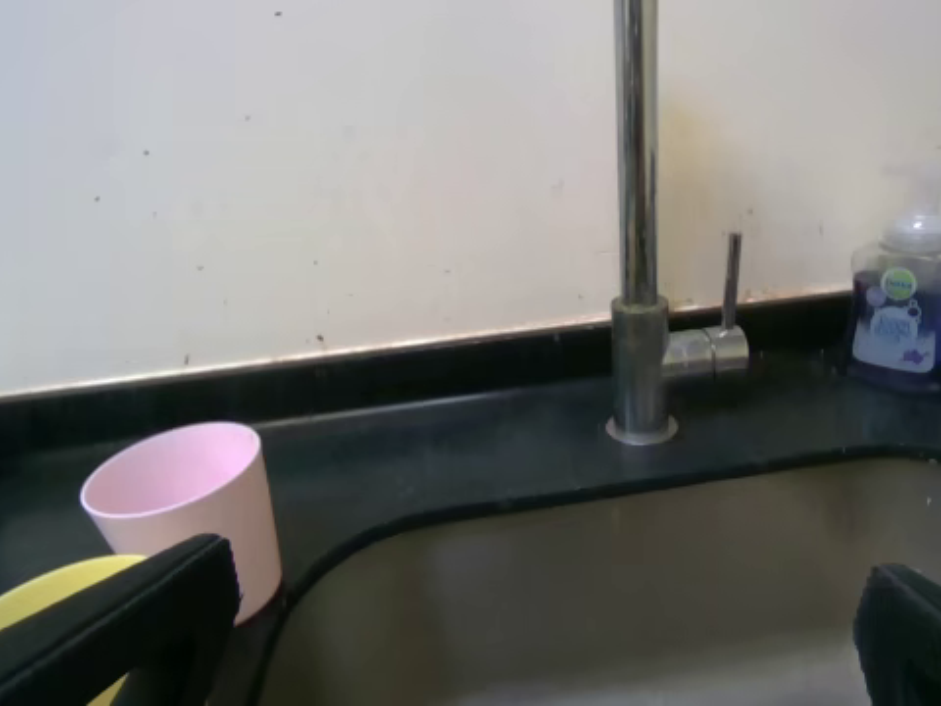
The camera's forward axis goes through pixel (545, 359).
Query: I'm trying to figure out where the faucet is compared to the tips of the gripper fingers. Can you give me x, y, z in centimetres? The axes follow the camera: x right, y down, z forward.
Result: (7.2, -3.7, 31.3)
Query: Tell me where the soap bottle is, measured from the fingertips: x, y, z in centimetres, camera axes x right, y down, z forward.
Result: (25.3, -9.4, 34.5)
